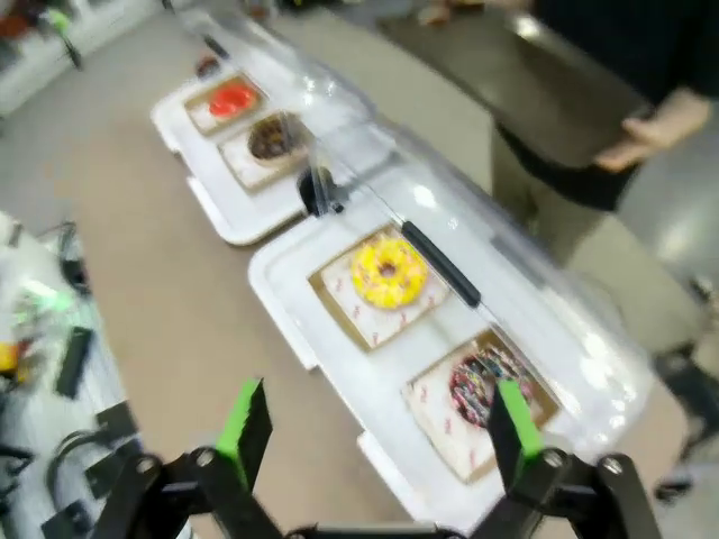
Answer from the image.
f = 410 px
- camera-to-pixel (171, 65) distance: 2.25 m
- pixel (127, 20) farther than pixel (711, 288) by: 1.31 m
- real distance pixel (376, 45) to pixel (171, 65): 1.37 m
- distance camera to pixel (376, 45): 2.24 m
- larger camera distance pixel (110, 197) or pixel (381, 163): pixel (110, 197)
